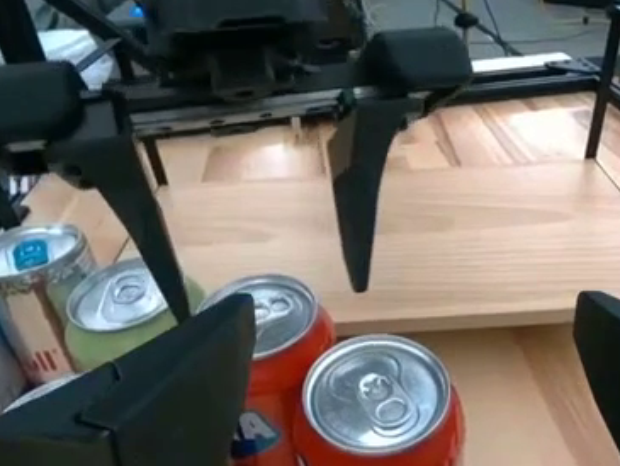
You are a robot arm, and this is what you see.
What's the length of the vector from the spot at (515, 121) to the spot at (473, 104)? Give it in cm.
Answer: approx. 7.7 cm
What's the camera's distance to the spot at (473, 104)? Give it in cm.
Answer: approx. 72.4 cm
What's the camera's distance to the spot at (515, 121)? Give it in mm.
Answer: approx. 665 mm
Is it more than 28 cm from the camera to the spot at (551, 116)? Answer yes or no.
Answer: yes
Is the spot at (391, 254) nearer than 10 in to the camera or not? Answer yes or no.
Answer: no
